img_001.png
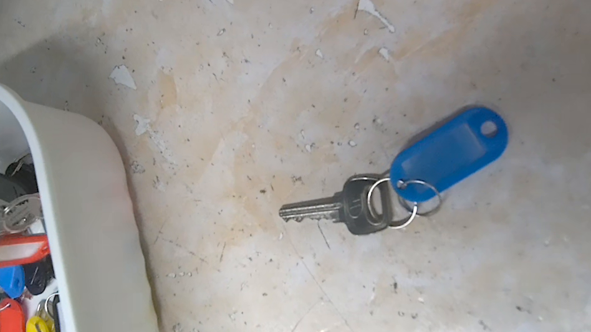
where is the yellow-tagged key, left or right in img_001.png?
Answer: left
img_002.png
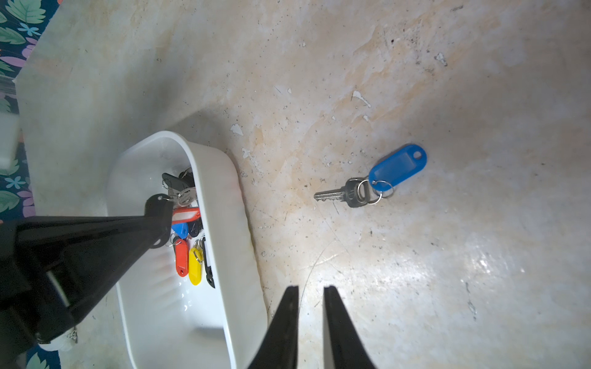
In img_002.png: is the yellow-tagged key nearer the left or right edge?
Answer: left
